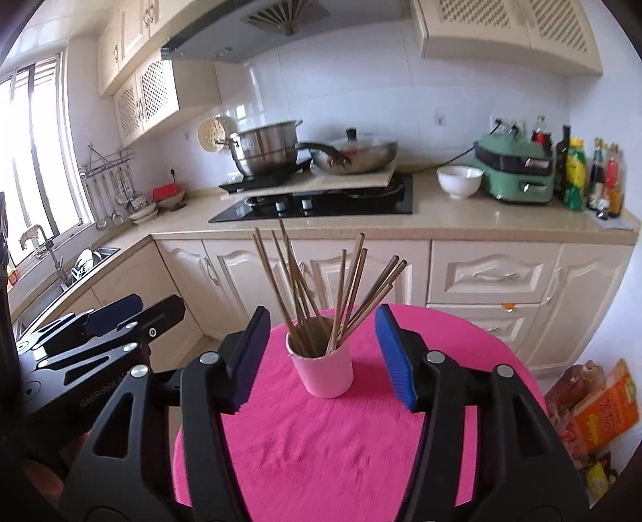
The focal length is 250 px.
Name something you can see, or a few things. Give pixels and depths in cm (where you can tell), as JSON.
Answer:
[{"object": "sink", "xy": [45, 298]}, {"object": "pink cloth", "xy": [321, 442], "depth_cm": 25.9}, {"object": "pink cup", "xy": [325, 374], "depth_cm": 29.3}]

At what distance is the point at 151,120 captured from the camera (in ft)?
3.300

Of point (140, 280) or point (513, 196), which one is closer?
point (513, 196)

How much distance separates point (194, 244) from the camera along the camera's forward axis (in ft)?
3.044

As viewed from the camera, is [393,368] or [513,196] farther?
[513,196]

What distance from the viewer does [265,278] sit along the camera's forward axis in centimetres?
87.9

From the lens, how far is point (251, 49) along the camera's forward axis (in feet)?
2.872

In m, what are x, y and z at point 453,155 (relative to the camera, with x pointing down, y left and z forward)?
(-0.407, -0.580, 0.937)

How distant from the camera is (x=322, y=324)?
0.339 m

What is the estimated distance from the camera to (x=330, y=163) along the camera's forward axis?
0.758 metres

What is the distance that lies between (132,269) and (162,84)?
3.124 ft

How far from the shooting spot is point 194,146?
138.5cm

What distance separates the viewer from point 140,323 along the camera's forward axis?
108 mm

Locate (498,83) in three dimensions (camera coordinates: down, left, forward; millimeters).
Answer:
(-710, -760, 685)

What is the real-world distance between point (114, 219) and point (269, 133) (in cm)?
125.9

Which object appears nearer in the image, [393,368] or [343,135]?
[393,368]

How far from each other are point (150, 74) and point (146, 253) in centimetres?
99.9

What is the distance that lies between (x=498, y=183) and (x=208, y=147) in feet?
4.832
